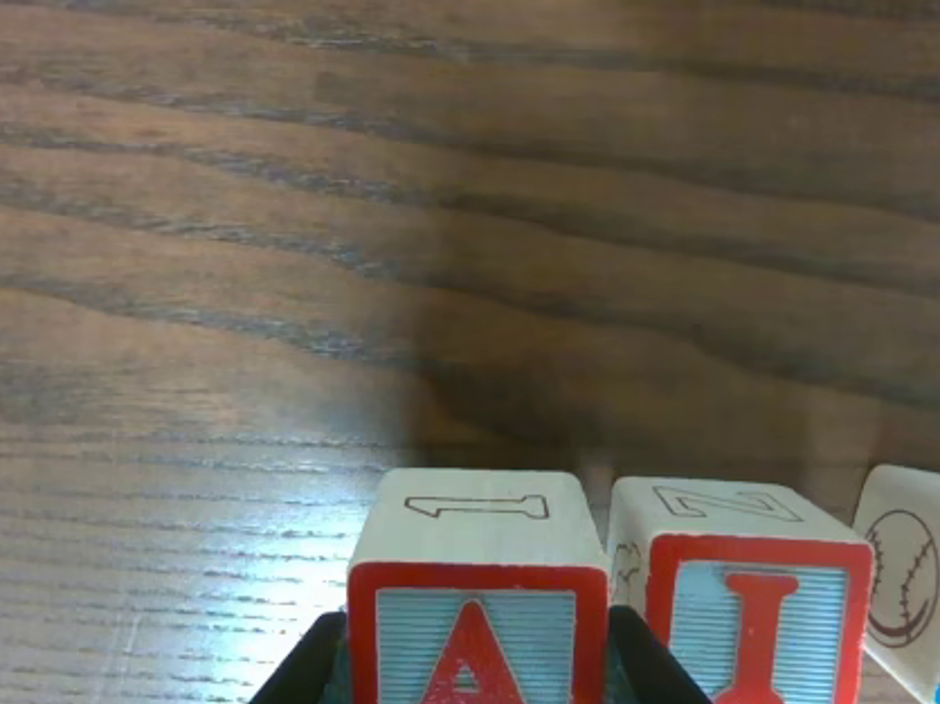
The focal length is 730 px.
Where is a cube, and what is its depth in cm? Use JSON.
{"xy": [480, 561], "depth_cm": 8.0}
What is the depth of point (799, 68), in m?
0.12
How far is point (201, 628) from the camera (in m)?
0.13
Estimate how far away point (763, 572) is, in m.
0.10
